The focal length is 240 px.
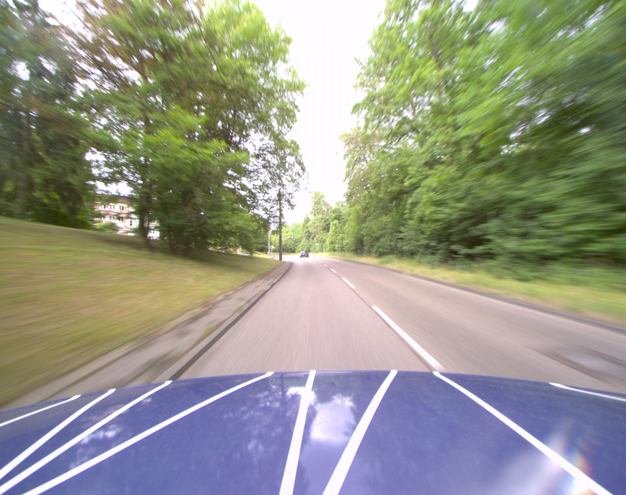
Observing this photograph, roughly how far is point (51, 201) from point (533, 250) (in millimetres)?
33337

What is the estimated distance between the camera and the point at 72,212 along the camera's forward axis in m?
20.8

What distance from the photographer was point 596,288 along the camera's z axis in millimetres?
5448

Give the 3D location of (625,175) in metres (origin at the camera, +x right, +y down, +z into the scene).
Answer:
(6.45, -1.48, 4.96)

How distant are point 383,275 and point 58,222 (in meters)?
28.8

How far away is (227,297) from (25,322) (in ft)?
15.3

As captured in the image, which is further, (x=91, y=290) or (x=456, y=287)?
(x=456, y=287)

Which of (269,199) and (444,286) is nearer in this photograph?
(444,286)

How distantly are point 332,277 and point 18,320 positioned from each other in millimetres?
11348

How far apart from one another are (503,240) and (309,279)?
837 cm

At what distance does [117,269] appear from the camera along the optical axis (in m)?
7.91

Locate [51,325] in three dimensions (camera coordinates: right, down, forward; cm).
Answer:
(-431, 128, 395)

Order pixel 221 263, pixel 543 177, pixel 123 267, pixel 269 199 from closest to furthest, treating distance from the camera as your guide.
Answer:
pixel 543 177, pixel 123 267, pixel 221 263, pixel 269 199

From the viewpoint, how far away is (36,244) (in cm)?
777

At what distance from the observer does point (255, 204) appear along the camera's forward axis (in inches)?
1023

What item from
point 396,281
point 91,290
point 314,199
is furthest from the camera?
point 314,199

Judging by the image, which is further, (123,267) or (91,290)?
(123,267)

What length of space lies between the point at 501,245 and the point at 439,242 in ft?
17.0

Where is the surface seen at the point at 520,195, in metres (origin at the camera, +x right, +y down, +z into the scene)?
(6.30, -1.58, 7.31)

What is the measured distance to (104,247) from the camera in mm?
10441

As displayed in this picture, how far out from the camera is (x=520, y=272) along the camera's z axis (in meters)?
7.31

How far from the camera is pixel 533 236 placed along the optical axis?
7023mm

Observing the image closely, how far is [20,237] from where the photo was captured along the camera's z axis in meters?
8.00
